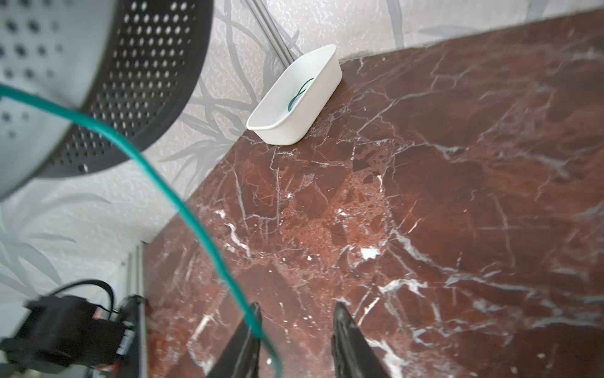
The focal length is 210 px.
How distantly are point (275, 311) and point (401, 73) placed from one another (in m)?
0.422

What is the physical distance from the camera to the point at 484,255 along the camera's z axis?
183mm

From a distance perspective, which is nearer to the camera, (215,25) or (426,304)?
(426,304)

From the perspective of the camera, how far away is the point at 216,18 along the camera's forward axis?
23.90 inches

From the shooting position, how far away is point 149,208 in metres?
0.646

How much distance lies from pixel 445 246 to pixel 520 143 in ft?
0.416

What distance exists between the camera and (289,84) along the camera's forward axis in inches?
22.41

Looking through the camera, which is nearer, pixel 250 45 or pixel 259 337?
pixel 259 337

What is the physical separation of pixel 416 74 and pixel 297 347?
0.420 m

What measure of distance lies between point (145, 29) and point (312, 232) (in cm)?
25.7

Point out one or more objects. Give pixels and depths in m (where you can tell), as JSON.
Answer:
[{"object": "white tray", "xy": [314, 108], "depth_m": 0.442}, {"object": "cable", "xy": [156, 176]}]

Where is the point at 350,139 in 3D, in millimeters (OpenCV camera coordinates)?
(97, -81, 364)

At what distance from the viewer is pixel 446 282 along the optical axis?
0.614ft

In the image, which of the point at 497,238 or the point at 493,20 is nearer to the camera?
the point at 497,238

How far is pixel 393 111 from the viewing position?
34.3 centimetres

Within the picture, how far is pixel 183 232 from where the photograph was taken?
52.9cm

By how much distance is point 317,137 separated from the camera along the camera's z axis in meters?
0.427

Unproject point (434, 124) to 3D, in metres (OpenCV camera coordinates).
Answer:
(0.189, -0.083, 0.285)
